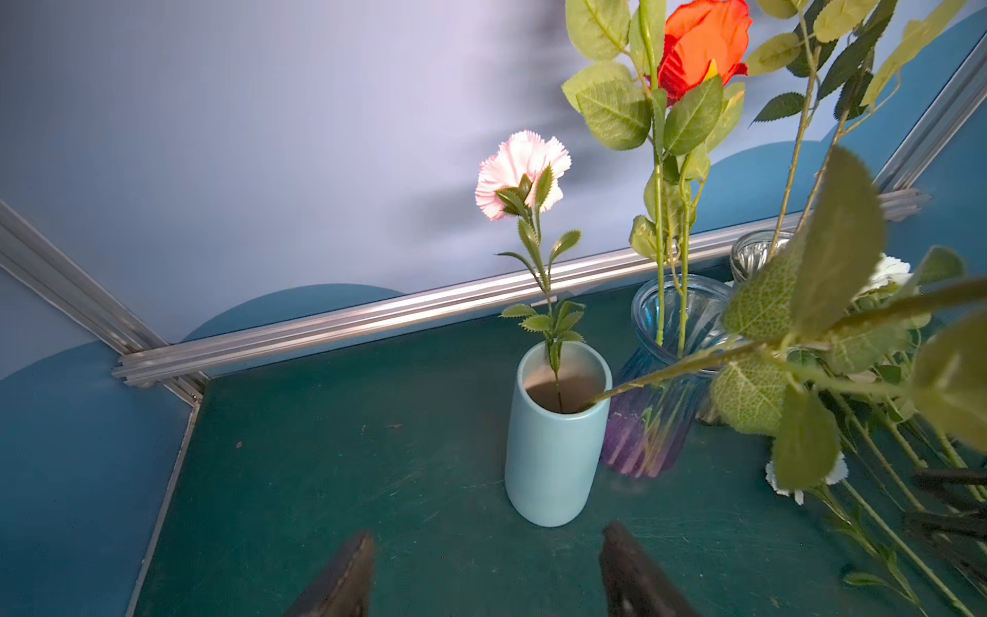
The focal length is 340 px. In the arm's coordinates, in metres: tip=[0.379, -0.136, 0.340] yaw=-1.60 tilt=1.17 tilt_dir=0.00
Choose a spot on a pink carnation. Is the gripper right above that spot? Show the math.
Pink carnation: at (520, 170)
Going straight down, the gripper lands at: (506, 612)
Gap right in the picture ~ 0.023 m
Gap up in the picture ~ 0.223 m
Picture right, in the arm's axes = (cos(yaw), sin(yaw)) = (cos(-1.60), sin(-1.60)) = (-0.029, -1.000)
Picture up, in the arm's axes = (-sin(yaw), cos(yaw)) = (1.000, -0.029)
Move = gap right * picture right + gap up * picture up = 0.023 * (-0.029, -1.000) + 0.223 * (1.000, -0.029) = (0.222, -0.029) m
Goal = tip + move = (0.379, -0.136) + (0.222, -0.029) = (0.601, -0.165) m
Distance to move = sqrt(0.222**2 + (-0.029)**2) = 0.224 m
Lined up (within 0.02 m)? 0.224 >= 0.02, so no
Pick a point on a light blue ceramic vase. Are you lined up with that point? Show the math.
Light blue ceramic vase: at (556, 428)
Going straight down, the gripper lands at: (506, 612)
Gap right in the picture ~ 0.046 m
Gap up in the picture ~ 0.100 m
Picture right, in the arm's axes = (cos(yaw), sin(yaw)) = (cos(-1.60), sin(-1.60)) = (-0.029, -1.000)
Picture up, in the arm's axes = (-sin(yaw), cos(yaw)) = (1.000, -0.029)
Move = gap right * picture right + gap up * picture up = 0.046 * (-0.029, -1.000) + 0.100 * (1.000, -0.029) = (0.099, -0.049) m
Goal = tip + move = (0.379, -0.136) + (0.099, -0.049) = (0.478, -0.185) m
Distance to move = sqrt(0.099**2 + (-0.049)**2) = 0.110 m
Lined up (within 0.02 m)? 0.110 >= 0.02, so no
